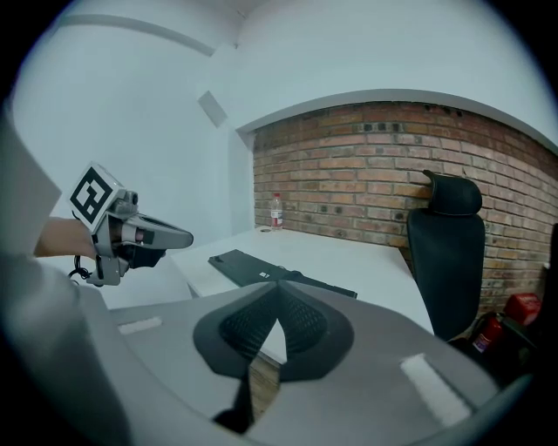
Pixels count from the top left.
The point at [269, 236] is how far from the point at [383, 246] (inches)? 22.5 inches
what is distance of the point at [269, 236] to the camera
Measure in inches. 27.8 inches
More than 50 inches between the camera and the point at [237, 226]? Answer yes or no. no
